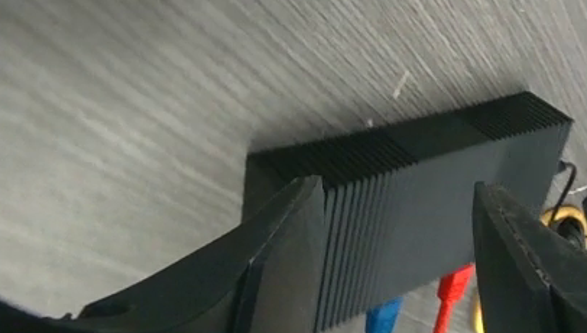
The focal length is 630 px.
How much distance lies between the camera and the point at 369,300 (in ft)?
0.779

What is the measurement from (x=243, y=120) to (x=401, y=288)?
0.097 m

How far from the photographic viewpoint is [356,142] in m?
0.217

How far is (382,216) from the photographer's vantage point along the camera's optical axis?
8.45 inches

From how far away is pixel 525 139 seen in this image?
238mm

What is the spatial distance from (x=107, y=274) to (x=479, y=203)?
12.3 cm

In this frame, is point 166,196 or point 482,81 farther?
point 482,81

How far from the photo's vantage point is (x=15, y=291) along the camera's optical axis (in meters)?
0.188

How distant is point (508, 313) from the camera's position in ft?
0.284

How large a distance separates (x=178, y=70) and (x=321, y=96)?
5.1cm

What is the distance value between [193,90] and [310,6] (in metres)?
0.042

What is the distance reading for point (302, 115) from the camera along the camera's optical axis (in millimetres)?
208

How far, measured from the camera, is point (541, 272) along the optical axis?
8.3cm

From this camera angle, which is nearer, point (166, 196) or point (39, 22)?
point (39, 22)

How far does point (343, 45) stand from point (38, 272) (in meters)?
0.109

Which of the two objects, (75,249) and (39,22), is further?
(75,249)

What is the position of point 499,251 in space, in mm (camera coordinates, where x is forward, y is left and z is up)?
(95, -32, -13)

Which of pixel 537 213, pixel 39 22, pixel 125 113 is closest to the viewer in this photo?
pixel 39 22

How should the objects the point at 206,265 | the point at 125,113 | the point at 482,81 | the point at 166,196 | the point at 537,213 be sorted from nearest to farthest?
the point at 206,265
the point at 125,113
the point at 166,196
the point at 482,81
the point at 537,213

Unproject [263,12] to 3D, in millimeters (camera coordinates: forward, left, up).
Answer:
(179, 8, 44)

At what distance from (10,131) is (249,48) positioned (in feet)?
0.206

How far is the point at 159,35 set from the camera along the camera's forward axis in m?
0.167

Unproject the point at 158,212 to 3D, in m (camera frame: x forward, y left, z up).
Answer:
(0.199, 0.039, -0.013)
